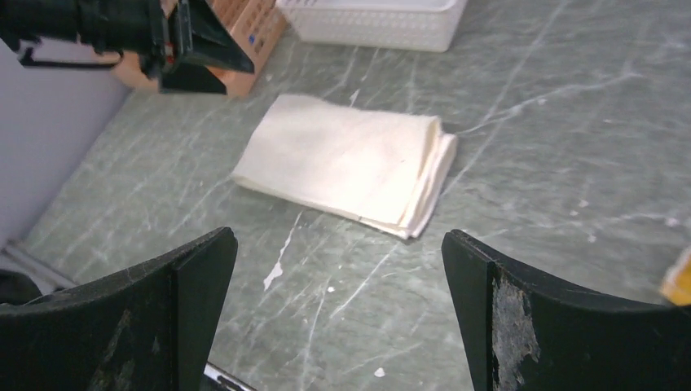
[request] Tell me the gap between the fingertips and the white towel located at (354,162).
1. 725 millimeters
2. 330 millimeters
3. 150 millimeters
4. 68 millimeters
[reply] 2
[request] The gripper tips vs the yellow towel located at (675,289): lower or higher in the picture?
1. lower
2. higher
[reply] 2
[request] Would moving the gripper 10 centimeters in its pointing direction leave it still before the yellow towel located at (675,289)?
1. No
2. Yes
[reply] 1
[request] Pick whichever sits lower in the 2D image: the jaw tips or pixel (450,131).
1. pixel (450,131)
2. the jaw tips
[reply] 2
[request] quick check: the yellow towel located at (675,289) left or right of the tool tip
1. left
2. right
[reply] 2
